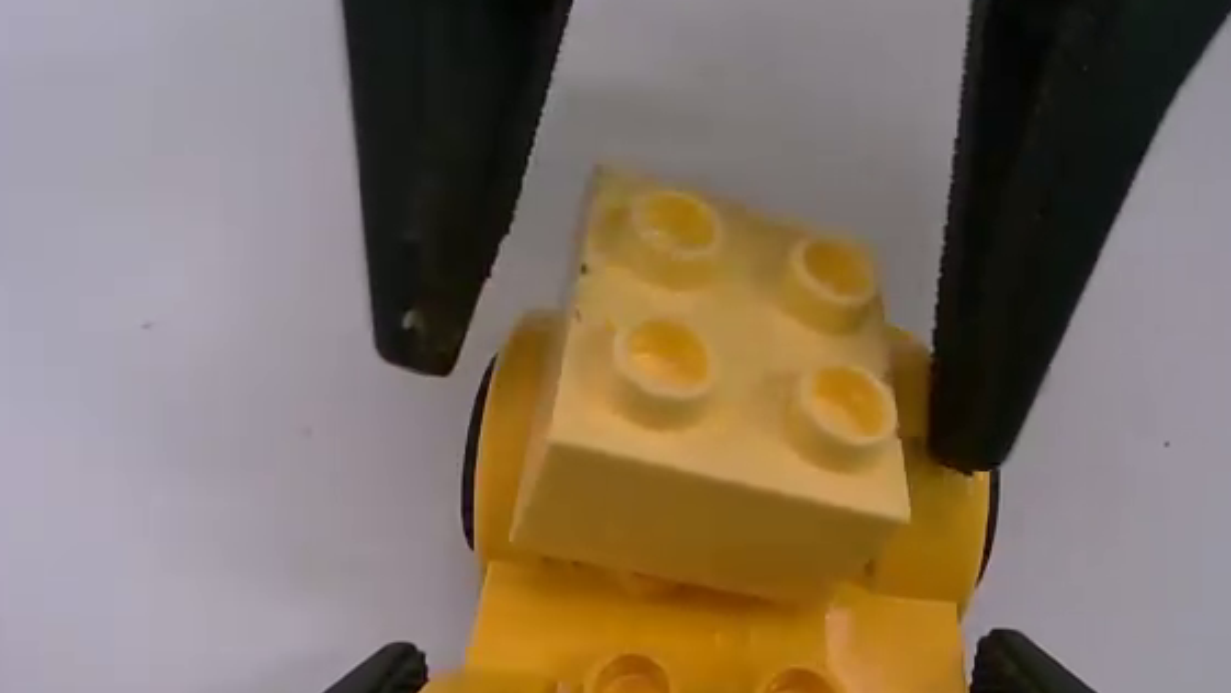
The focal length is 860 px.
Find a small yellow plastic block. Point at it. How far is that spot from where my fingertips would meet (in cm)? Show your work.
Where the fingertips would meet: pixel (699, 685), depth: about 9.5 cm
Small yellow plastic block: pixel (716, 448), depth: about 7.3 cm
Forward = object depth - fingertip depth = 7.3 - 9.5 = -2.2 cm
Right of the fingertips: about 0.1 cm
Down from the fingertips: about -2.8 cm
Total distance = sqrt(forward^2 + right^2 + down^2) = sqrt((-2.2)^2 + 0.1^2 + (-2.8)^2) = 3.6 cm
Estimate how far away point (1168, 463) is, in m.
0.131
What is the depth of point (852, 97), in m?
0.189
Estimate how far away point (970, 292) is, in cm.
8.6
